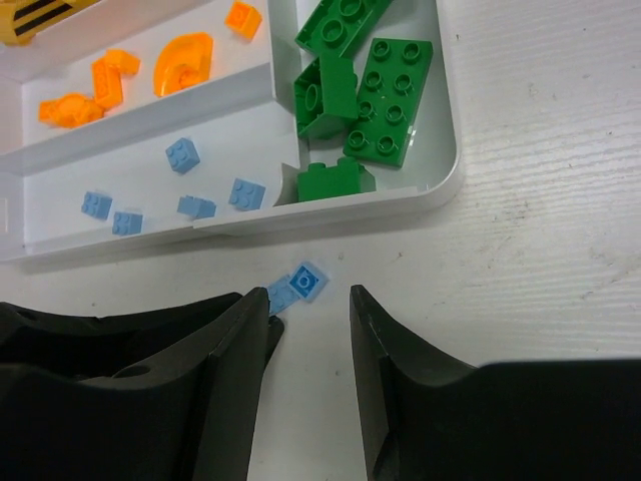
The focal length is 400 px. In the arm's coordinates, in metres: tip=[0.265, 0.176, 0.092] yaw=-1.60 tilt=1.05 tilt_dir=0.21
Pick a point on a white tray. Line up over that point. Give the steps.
White tray: pixel (236, 117)
Spot straight below the gripper: (364, 293)
Offset right in the picture ≈ -0.076 m
Offset up in the picture ≈ 0.110 m
Picture right, in the arm's axes = (cos(yaw), sin(yaw)) = (cos(-1.60), sin(-1.60)) = (-0.029, -1.000)
Picture up, in the arm's axes = (-sin(yaw), cos(yaw)) = (1.000, -0.029)
Move = offset right × picture right + offset up × picture up = -0.076 × (-0.029, -1.000) + 0.110 × (1.000, -0.029) = (0.112, 0.073) m
Goal = tip + move = (0.265, 0.176) + (0.112, 0.073) = (0.377, 0.249) m
Length of the move = √(0.112² + 0.073²) = 0.134 m
Already lined up (within 0.02 m)? 0.134 ≥ 0.02, so no
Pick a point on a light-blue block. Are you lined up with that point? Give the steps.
Light-blue block: pixel (247, 194)
Spot straight below the gripper: (364, 293)
Offset right in the picture ≈ -0.063 m
Offset up in the picture ≈ 0.057 m
Picture right, in the arm's axes = (cos(yaw), sin(yaw)) = (cos(-1.60), sin(-1.60)) = (-0.029, -1.000)
Picture up, in the arm's axes = (-sin(yaw), cos(yaw)) = (1.000, -0.029)
Move = offset right × picture right + offset up × picture up = -0.063 × (-0.029, -1.000) + 0.057 × (1.000, -0.029) = (0.059, 0.061) m
Goal = tip + move = (0.265, 0.176) + (0.059, 0.061) = (0.324, 0.237) m
Length of the move = √(0.059² + 0.061²) = 0.085 m
Lined up (within 0.02 m)? 0.085 ≥ 0.02, so no
